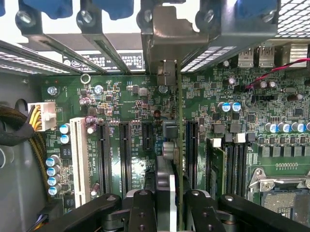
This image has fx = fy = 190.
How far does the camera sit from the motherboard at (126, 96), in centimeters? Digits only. 17.4
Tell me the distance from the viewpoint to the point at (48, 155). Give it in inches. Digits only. 6.9
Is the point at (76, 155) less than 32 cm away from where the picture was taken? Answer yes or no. yes
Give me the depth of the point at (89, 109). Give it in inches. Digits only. 6.8
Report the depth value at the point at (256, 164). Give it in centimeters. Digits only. 18.4
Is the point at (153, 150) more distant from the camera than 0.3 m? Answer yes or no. no
